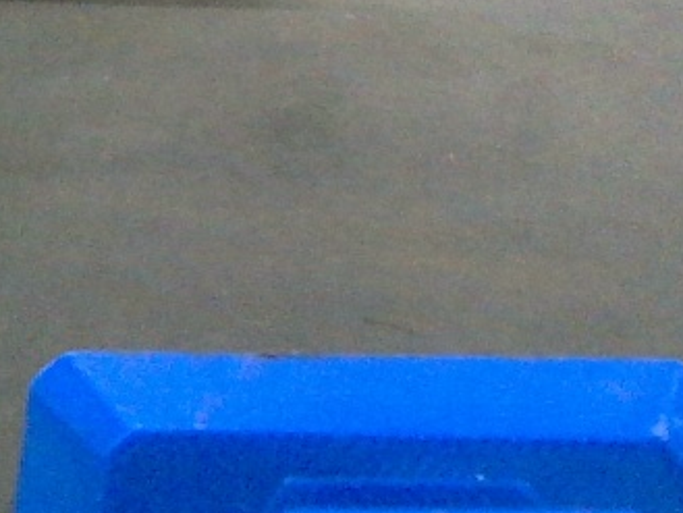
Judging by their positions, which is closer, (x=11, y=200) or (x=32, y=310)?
(x=32, y=310)

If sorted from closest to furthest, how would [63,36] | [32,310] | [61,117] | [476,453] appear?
[476,453] → [32,310] → [61,117] → [63,36]

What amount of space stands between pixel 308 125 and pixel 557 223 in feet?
0.781

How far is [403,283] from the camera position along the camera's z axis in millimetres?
538

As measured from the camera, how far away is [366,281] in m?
0.534

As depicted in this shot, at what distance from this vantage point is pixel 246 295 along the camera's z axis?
1.665 feet

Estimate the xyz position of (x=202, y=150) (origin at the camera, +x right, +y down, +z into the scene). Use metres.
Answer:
(-0.115, -0.087, 0.684)

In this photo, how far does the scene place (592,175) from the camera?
2.323 feet

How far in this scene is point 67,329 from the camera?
1.526 ft

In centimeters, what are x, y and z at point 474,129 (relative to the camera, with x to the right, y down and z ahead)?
(11.7, -11.4, 76.9)

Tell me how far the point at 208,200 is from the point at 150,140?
0.393 ft

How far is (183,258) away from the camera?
0.539 m

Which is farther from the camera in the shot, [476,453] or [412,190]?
[412,190]

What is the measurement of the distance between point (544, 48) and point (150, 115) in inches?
19.47

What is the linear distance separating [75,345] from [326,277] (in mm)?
163

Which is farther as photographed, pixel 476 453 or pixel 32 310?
pixel 32 310

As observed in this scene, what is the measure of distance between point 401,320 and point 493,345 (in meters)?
0.053

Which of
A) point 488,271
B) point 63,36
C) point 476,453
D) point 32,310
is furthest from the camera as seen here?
point 63,36

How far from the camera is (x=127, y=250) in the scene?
0.541 metres

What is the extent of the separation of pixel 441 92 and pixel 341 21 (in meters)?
0.246

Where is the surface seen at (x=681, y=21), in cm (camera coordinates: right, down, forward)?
(44.3, -30.9, 115.5)

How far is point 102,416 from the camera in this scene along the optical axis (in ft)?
0.243

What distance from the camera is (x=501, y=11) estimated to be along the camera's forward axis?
3.731 ft
